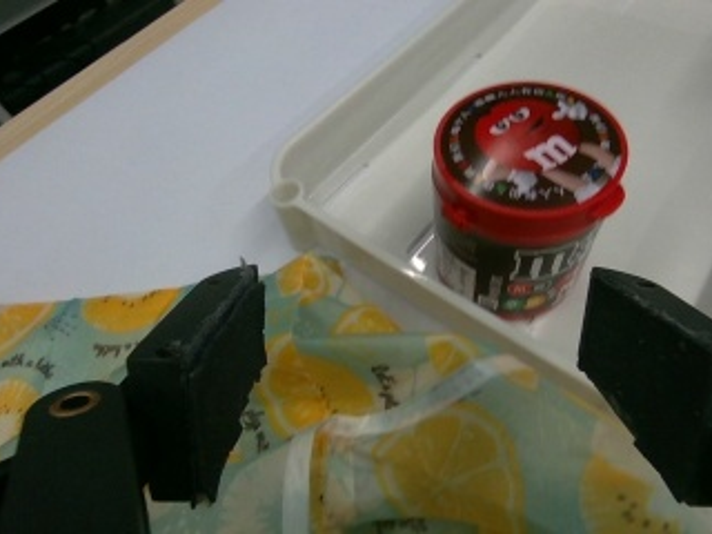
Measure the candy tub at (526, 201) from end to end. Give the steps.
Physical size ~ 9.4 cm
Endpoints: (519, 320), (536, 82)
Size in the image = sqrt((536 - 519)**2 + (320 - 82)**2) = 239 px
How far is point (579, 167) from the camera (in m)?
0.153
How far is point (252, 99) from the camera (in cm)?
32.2
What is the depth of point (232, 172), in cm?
28.5
